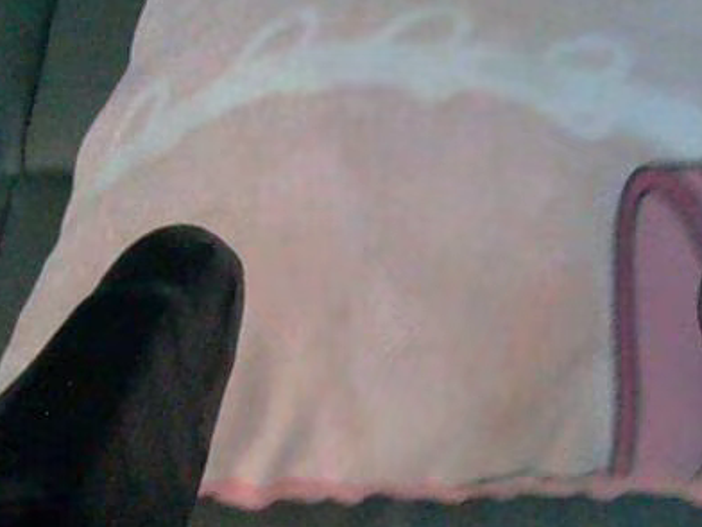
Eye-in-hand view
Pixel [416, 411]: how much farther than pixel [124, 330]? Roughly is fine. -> roughly 13 cm
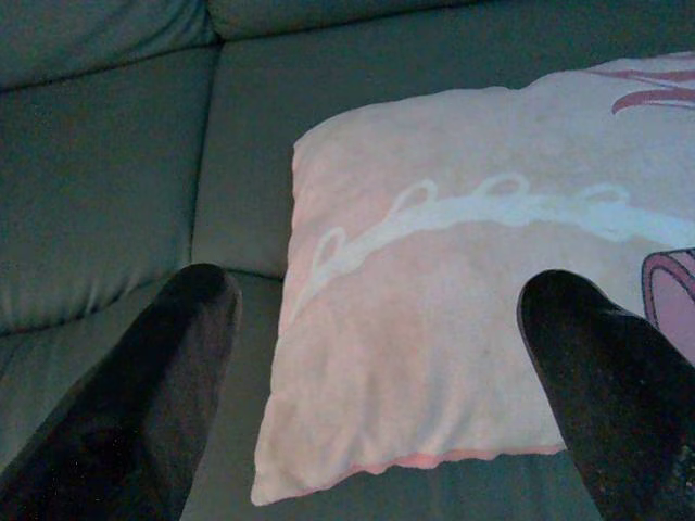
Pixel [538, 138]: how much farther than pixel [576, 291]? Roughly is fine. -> roughly 16 cm
